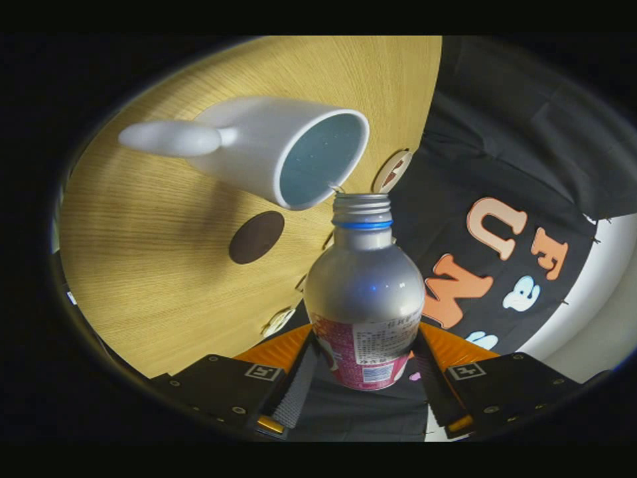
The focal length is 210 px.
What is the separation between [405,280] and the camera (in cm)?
9.5

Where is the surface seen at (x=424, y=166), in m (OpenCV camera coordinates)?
(0.466, -0.383, 0.829)

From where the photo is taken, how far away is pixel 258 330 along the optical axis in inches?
20.61

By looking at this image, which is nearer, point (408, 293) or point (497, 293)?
point (408, 293)

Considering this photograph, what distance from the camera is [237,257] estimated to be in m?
0.307

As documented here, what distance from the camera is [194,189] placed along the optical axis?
0.176 meters

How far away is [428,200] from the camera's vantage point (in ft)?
2.679

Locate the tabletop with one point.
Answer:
(149, 285)

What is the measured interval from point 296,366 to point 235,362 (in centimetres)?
3.1

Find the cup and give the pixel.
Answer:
(288, 149)

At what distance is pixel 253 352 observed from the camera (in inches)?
3.96

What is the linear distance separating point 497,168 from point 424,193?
44.6 cm

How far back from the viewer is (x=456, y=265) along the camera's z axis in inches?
30.09

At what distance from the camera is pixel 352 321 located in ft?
0.307

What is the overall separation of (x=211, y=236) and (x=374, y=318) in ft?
0.714

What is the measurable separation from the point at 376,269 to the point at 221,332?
405 mm

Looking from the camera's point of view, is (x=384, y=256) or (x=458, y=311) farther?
(x=458, y=311)

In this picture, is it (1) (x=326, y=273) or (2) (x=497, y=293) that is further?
(2) (x=497, y=293)

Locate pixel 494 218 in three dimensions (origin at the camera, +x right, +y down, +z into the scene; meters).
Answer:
(0.766, -0.111, 0.702)

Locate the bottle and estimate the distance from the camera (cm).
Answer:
(365,292), 9.1 cm
